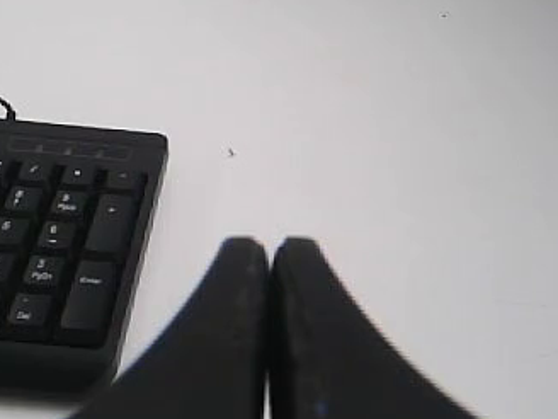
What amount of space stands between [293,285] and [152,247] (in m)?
0.281

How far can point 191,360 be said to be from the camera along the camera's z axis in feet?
0.274

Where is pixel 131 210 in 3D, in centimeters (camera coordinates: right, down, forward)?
(-6.2, 0.0, 35.6)

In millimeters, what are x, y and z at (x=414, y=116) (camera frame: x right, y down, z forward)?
(77, -53, 477)

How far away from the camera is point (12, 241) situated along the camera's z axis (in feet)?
1.102

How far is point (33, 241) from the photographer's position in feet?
1.125

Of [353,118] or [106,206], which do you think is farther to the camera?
[353,118]

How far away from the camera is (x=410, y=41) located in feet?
1.786

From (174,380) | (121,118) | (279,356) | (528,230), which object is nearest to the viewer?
(174,380)

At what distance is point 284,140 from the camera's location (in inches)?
17.59

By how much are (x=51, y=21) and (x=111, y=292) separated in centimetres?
26.2

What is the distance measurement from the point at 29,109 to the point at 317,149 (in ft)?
0.512

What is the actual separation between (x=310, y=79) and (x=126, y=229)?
0.191 meters

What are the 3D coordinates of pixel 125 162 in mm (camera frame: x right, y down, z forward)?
(-71, -21, 383)

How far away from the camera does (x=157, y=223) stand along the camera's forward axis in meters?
0.388

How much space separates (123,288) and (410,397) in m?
0.264

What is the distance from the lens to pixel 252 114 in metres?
0.462

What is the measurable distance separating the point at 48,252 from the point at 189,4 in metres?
0.273

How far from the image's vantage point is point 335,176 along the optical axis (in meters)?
0.428

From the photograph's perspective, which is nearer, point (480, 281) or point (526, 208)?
point (480, 281)

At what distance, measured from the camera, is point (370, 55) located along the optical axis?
52.6 centimetres

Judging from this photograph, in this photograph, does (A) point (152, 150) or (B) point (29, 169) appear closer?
(B) point (29, 169)

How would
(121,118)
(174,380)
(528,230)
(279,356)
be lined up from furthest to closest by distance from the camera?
(121,118), (528,230), (279,356), (174,380)
